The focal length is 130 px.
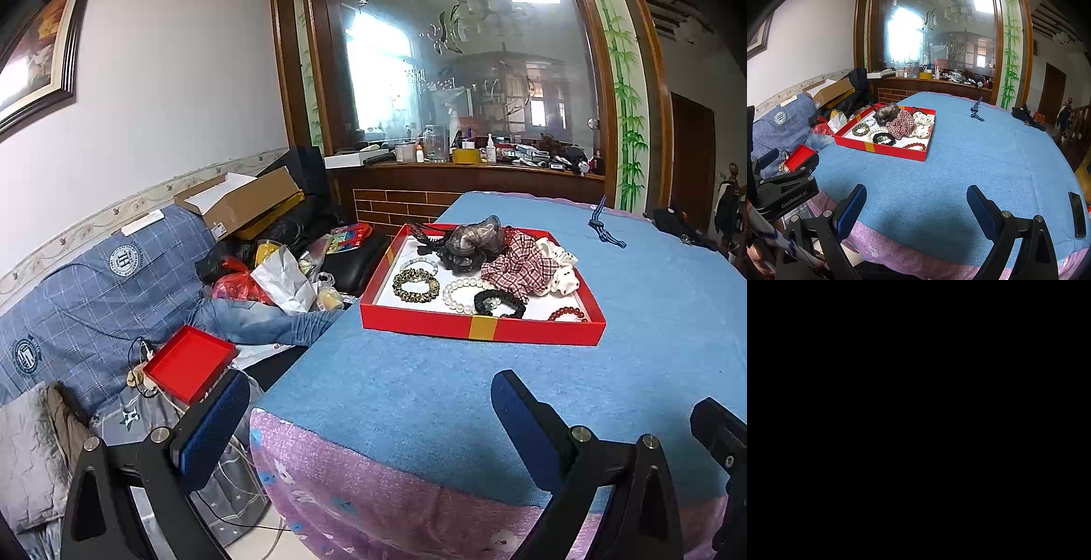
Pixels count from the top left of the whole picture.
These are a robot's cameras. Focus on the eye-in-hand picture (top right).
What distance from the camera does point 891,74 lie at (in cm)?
110.7

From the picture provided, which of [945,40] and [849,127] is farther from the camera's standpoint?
[945,40]

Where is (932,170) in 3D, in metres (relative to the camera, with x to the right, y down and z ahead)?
(0.033, 0.047, 0.281)

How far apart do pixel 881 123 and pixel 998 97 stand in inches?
40.86

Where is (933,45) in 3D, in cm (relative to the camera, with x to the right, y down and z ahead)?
(15.3, -95.5, 93.5)

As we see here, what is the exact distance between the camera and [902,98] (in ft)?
3.795

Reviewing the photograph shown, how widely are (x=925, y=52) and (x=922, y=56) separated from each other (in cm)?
5.1

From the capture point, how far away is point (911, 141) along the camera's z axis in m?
0.360

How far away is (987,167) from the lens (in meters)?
0.284

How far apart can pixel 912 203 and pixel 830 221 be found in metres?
0.170

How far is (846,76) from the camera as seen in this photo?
48.29 inches

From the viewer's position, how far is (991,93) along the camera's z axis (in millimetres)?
826

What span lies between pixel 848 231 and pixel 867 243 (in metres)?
0.122

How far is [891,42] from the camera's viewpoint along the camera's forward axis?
108.0 cm

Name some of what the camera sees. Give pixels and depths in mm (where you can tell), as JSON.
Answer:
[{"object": "checked scrunchie", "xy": [901, 125], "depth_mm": 353}, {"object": "white dotted scrunchie", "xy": [922, 127], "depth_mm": 362}, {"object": "red bead bracelet", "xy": [914, 147]}, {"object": "red tray", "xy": [880, 149], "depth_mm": 308}, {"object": "small red lid", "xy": [798, 159]}, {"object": "black phone", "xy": [1077, 214]}]

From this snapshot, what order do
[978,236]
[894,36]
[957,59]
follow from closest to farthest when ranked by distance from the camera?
[978,236] < [957,59] < [894,36]

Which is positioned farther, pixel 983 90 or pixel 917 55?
pixel 917 55

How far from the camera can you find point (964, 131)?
0.428 meters
